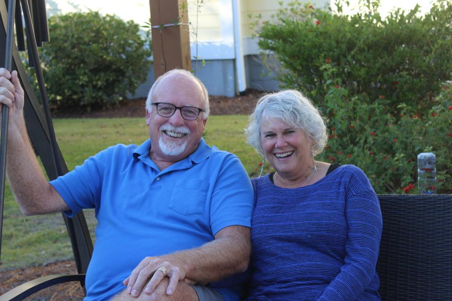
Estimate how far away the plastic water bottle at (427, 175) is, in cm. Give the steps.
Opposite edges: (426, 152), (427, 194)
True size: about 27.5 cm
Apparent size = sqrt((427 - 426)^2 + (194 - 152)^2) = 42 px
Focal length: about 560 px
Depth = focal length * true size / apparent size = 560 * 27.5 / 42 = 366.7 cm
